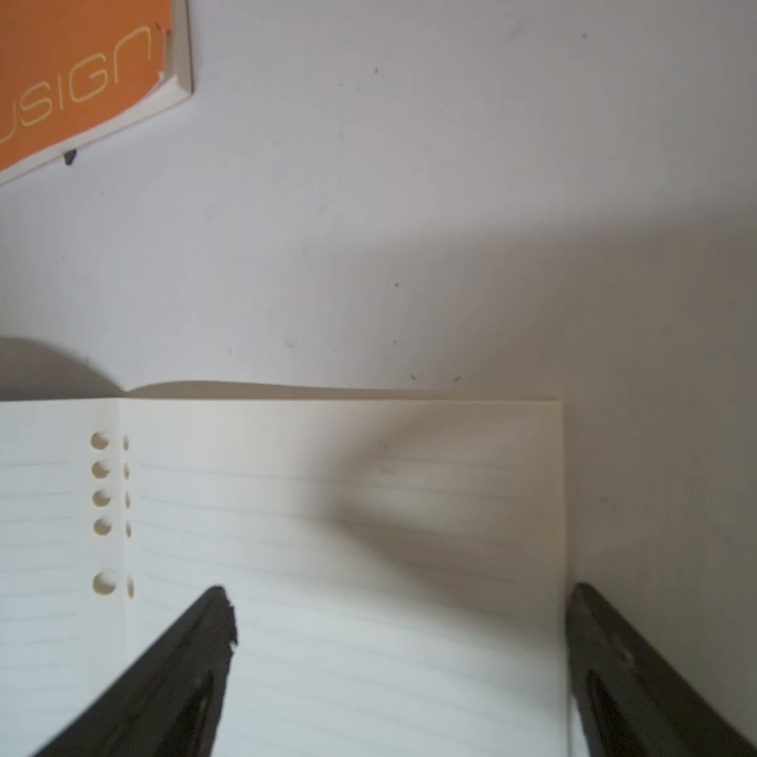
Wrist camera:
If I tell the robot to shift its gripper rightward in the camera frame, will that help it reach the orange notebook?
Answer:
No.
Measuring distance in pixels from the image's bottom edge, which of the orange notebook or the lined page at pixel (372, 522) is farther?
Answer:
The orange notebook.
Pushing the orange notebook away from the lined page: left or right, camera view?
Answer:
Left.
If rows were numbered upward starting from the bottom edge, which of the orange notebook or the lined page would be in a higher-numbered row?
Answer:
The orange notebook.
